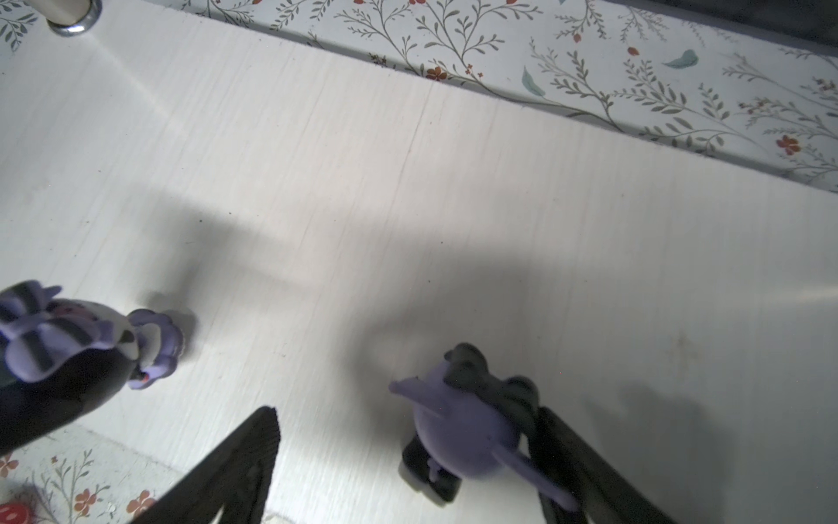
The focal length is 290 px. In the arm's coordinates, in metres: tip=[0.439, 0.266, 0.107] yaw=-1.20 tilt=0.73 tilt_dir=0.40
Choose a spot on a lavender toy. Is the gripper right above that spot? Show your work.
Lavender toy: at (475, 411)
Where the gripper would land: (403, 404)
Error right in the image ≈ 0.022 m
Error up in the image ≈ 0.004 m
Image right, in the arm's axes = (cos(yaw), sin(yaw)) = (cos(-1.20), sin(-1.20)) = (0.362, -0.932)
Image up, in the arm's axes = (-sin(yaw), cos(yaw)) = (0.932, 0.362)
Move = error right × image right + error up × image up = 0.022 × (0.362, -0.932) + 0.004 × (0.932, 0.362) = (0.012, -0.019) m
Goal = tip + move = (0.439, 0.266) + (0.012, -0.019) = (0.451, 0.247) m
Distance to move = √(0.012² + (-0.019)²) = 0.022 m
Lined up (within 0.02 m)? 0.022 ≥ 0.02, so no
